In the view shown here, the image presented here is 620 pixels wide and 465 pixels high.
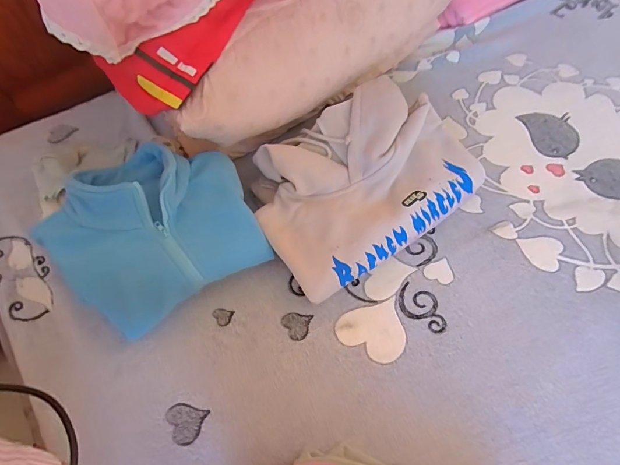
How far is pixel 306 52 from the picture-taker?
0.592 meters

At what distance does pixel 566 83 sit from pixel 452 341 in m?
0.598

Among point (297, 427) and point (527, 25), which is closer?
point (297, 427)

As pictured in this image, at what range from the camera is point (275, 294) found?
1.918ft

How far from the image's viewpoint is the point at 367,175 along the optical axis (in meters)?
0.598

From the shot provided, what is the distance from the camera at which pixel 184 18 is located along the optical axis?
501mm

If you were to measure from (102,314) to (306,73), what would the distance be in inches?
18.83

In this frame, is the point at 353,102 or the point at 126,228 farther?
the point at 353,102

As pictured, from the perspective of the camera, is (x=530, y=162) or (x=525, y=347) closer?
(x=525, y=347)

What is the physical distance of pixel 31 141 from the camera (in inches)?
28.68

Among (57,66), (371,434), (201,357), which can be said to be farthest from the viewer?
(57,66)

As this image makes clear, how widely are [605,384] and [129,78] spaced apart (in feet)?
2.536

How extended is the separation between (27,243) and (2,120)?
35.9 centimetres

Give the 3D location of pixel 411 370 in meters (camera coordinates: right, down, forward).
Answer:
(0.144, 0.197, 0.526)

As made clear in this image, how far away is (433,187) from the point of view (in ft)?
1.937

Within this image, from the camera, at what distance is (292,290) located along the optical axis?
0.590 metres

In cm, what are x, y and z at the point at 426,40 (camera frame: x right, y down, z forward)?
(25.7, -42.5, 81.6)

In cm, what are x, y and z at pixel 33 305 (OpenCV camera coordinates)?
(-43.9, 11.6, 58.6)

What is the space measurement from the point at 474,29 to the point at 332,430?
864mm

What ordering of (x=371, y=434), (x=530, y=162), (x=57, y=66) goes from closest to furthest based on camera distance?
(x=371, y=434)
(x=530, y=162)
(x=57, y=66)

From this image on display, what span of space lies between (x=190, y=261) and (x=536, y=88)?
0.750 metres

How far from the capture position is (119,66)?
1.630ft

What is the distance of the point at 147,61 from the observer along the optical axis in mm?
506
